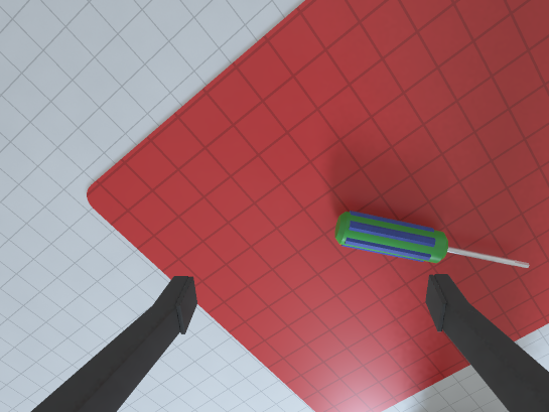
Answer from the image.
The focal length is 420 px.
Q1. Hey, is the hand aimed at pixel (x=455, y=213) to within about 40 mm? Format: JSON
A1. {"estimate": false}

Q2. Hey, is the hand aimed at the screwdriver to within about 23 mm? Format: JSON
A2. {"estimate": false}

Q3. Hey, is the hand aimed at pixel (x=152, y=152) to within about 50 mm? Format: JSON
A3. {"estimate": false}

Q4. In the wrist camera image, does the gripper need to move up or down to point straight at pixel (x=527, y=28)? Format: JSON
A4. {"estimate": "up"}

